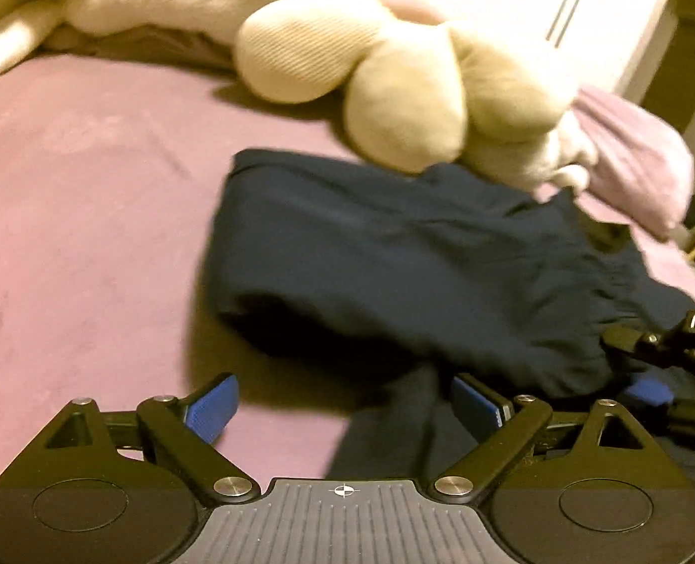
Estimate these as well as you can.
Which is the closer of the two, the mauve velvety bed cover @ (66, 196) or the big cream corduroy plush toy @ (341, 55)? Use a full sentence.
Weighing the mauve velvety bed cover @ (66, 196) against the big cream corduroy plush toy @ (341, 55) for camera distance, the nearer is the mauve velvety bed cover.
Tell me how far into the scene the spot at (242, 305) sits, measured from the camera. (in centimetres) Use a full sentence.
Along the camera's viewing axis, the spot at (242, 305) is 15.2 centimetres out.
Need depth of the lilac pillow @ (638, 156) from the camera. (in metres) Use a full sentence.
Seen from the camera, the lilac pillow @ (638, 156) lies at a depth of 0.578 metres.
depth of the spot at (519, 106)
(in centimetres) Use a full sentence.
The range from the camera to the spot at (519, 106) is 36.9 centimetres.
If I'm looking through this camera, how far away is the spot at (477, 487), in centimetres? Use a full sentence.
Looking through the camera, the spot at (477, 487) is about 6.0 centimetres away.
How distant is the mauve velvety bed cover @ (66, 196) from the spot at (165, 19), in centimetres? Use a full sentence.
From the spot at (165, 19) to the mauve velvety bed cover @ (66, 196) it is 42.9 centimetres.
